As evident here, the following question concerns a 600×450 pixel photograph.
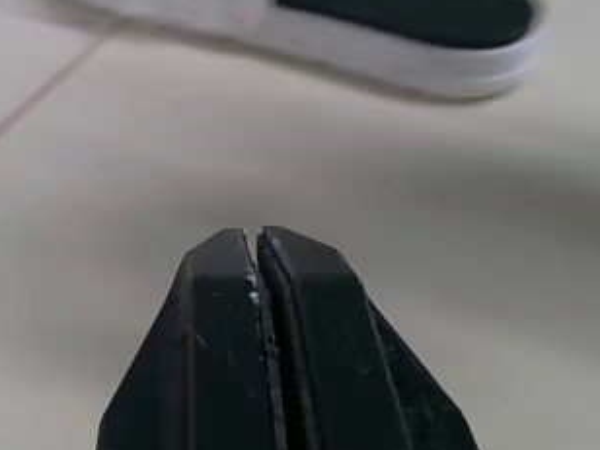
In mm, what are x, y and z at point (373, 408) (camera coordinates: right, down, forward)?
(6, 15, 65)

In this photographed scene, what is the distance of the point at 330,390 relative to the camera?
0.066 meters

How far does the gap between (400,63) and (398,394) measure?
0.281 m

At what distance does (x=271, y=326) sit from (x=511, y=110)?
0.282 m

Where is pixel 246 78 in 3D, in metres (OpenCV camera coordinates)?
(-0.025, -0.065, 0.342)

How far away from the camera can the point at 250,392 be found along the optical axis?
0.213ft

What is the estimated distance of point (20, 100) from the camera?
1.055ft

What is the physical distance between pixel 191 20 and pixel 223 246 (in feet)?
0.945

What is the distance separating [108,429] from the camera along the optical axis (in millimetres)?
64

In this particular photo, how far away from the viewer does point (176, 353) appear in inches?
2.71

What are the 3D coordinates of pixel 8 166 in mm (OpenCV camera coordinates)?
(-114, -23, 288)

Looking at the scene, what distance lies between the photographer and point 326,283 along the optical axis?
7.7 centimetres

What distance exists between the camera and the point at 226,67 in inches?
13.70

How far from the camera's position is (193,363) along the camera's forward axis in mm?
67

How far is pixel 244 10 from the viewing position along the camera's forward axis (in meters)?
0.343
